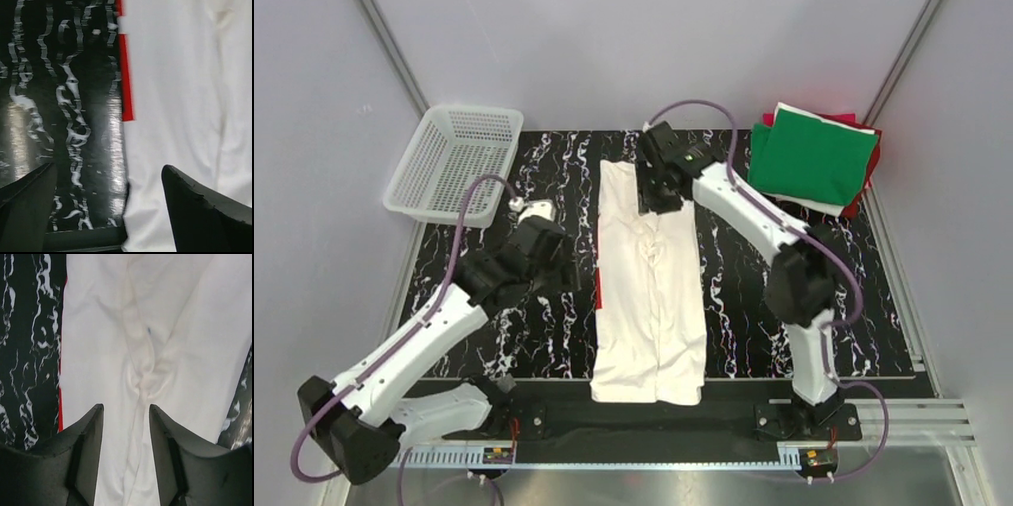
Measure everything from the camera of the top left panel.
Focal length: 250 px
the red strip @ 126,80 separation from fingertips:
188 mm
